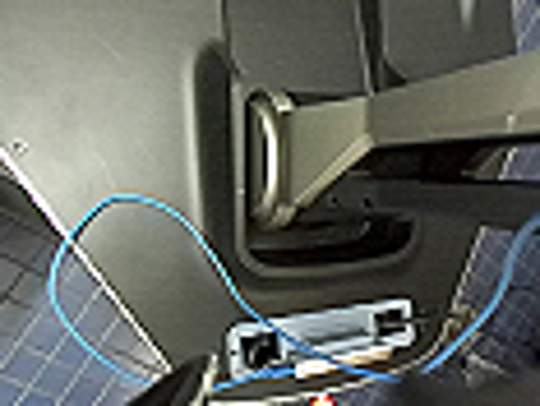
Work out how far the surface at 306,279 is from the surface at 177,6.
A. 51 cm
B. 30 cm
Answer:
B
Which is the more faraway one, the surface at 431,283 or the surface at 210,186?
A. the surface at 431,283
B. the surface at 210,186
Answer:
A
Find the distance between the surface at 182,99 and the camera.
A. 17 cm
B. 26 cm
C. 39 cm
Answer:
C
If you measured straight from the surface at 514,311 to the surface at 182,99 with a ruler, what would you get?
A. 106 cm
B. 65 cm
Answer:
A
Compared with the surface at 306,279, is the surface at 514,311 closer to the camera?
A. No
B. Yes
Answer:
A
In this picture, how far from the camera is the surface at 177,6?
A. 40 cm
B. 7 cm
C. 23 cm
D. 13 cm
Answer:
A
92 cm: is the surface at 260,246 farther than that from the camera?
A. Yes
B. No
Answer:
B
